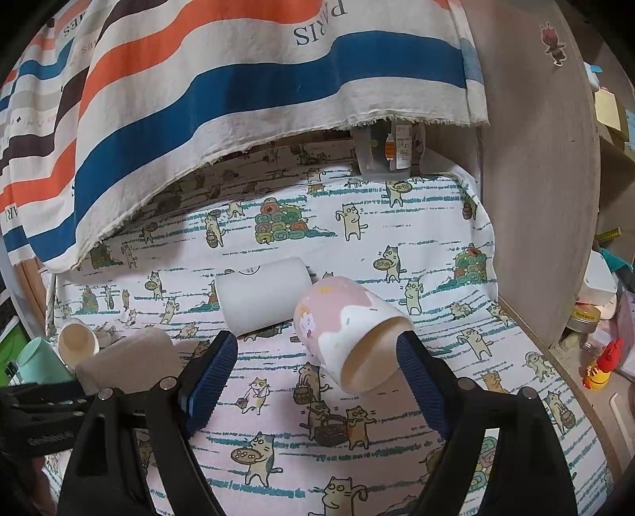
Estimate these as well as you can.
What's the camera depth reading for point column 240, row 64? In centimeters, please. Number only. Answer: 19.8
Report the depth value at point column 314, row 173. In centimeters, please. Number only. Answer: 38.8
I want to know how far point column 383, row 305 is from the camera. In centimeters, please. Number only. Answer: 18.9
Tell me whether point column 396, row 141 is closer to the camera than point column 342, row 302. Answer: no
